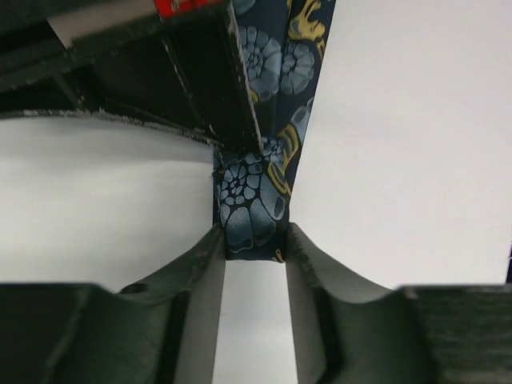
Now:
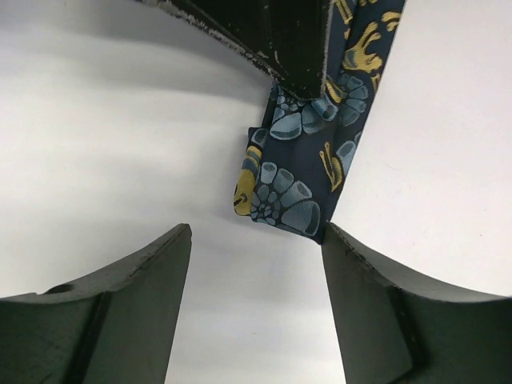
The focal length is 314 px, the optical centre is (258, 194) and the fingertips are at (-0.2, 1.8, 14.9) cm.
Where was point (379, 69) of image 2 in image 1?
[323, 35]
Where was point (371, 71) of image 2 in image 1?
[315, 39]
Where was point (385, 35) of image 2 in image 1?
[325, 4]
